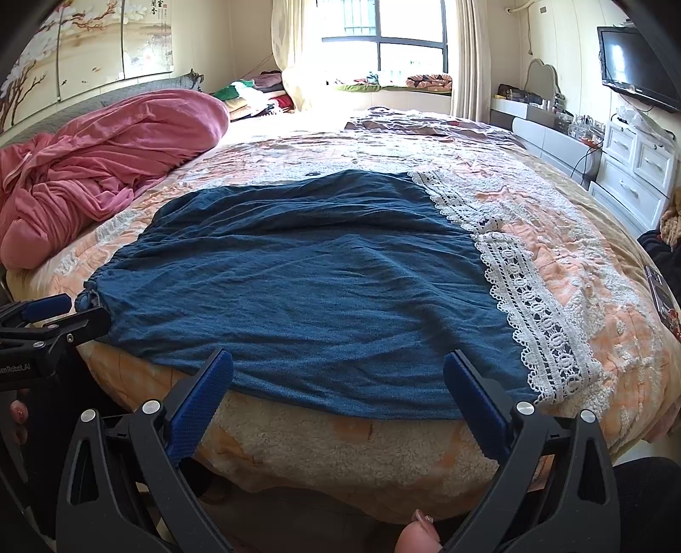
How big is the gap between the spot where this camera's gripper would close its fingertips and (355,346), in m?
0.037

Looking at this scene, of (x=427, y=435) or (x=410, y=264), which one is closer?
(x=427, y=435)

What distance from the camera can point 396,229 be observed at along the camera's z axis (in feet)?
0.912

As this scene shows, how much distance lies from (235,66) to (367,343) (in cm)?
331.6

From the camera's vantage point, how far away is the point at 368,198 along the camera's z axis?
34.1 cm

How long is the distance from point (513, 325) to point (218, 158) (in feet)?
2.890

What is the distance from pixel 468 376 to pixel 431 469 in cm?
9.2

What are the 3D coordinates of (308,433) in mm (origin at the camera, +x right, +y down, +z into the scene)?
(-19, 96, 141)

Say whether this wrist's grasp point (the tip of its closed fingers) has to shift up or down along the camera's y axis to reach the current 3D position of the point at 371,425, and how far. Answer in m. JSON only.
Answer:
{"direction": "down", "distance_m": 0.053}

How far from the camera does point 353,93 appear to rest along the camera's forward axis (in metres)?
2.351

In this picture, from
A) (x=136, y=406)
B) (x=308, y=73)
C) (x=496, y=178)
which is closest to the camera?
(x=136, y=406)

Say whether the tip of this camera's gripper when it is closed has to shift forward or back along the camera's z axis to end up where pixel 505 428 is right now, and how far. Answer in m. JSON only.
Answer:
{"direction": "back", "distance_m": 0.073}

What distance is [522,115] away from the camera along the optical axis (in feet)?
4.681

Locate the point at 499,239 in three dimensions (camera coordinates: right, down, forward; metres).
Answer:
(0.175, -0.044, 0.243)

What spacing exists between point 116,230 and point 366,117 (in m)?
1.173

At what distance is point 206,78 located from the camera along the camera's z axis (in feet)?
5.735

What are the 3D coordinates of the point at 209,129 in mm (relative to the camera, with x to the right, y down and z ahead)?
(-492, -575, 788)

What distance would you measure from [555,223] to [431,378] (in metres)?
0.357

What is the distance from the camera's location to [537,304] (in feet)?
0.565

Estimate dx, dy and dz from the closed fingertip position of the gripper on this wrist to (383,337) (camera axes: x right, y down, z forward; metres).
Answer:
(0.029, 0.002, 0.039)

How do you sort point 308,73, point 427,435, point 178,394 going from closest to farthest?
point 178,394
point 427,435
point 308,73

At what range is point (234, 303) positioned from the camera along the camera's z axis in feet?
0.666

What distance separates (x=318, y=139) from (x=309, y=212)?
59.9 centimetres

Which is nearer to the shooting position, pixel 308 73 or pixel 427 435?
pixel 427 435

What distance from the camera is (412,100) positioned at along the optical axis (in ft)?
7.498

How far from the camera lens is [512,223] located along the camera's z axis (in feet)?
0.972

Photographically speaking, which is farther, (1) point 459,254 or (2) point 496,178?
(2) point 496,178
